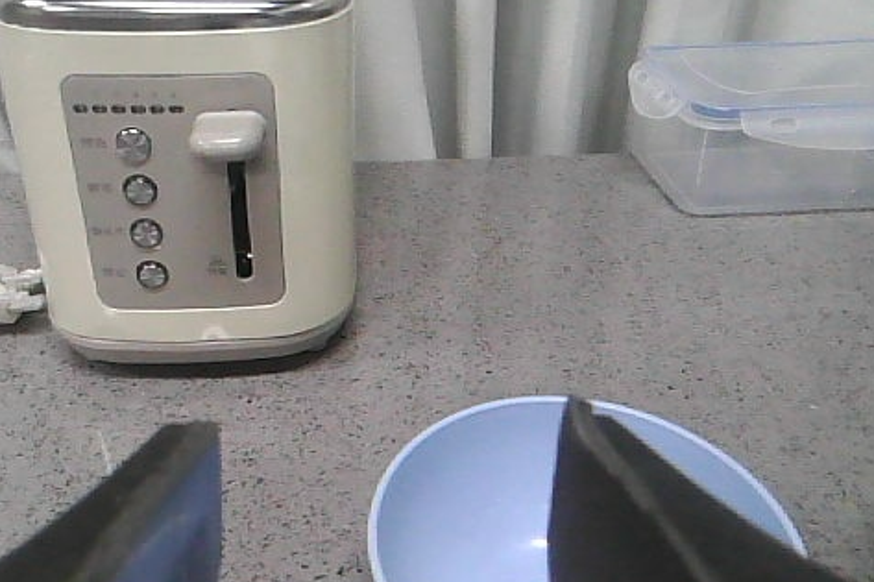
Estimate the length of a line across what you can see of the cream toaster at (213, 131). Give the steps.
Physical span ≈ 14.0 cm
Edge pixels: (12, 133), (351, 130)
Span in pixels = √((351 - 12)² + (133 - 130)²) = 339 px
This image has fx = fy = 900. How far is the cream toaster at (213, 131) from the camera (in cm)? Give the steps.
Distance from the camera = focal length · physical span / span in pixels = 900 · 14.0 / 339 = 37.2 cm
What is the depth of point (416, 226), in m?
0.575
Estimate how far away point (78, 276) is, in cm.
40.5
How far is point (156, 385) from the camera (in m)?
0.437
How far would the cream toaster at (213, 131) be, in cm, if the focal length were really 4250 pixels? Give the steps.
Distance from the camera = focal length · physical span / span in pixels = 4250 · 14.0 / 339 = 175.5 cm
